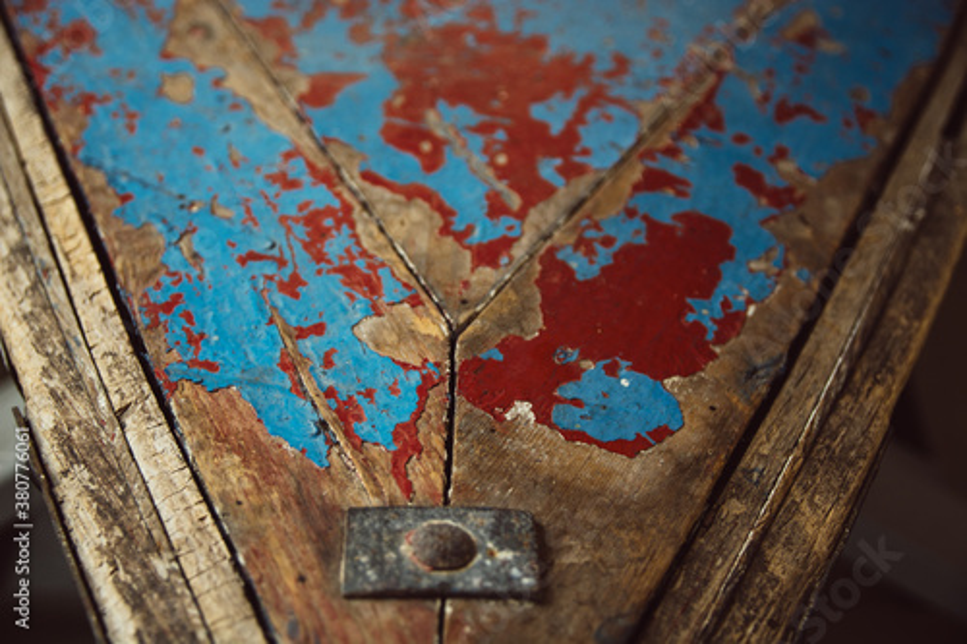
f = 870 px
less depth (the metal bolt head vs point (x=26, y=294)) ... metal bolt head
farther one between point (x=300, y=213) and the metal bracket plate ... point (x=300, y=213)
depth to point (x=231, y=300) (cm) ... 30.9
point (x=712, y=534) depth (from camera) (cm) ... 26.6
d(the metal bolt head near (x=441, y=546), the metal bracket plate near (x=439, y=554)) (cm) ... 0.2
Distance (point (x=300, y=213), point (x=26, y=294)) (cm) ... 10.1
